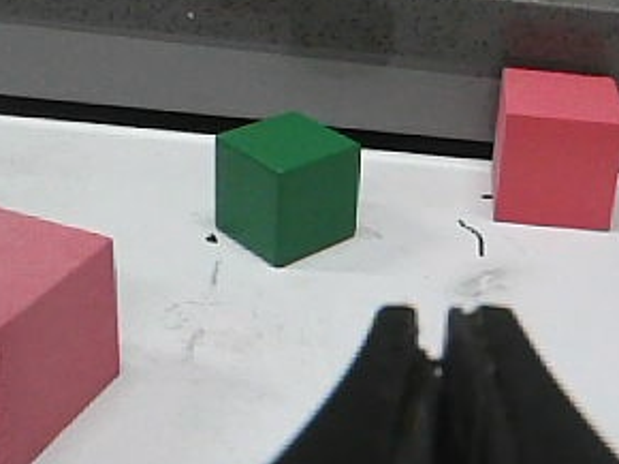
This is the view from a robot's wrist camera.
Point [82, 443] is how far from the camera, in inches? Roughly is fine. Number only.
15
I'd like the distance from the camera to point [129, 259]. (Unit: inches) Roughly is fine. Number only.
19
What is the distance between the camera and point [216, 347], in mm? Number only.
427
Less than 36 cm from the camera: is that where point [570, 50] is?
No.
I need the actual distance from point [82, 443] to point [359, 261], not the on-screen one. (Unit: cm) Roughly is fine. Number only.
15
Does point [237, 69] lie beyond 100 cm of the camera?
No.
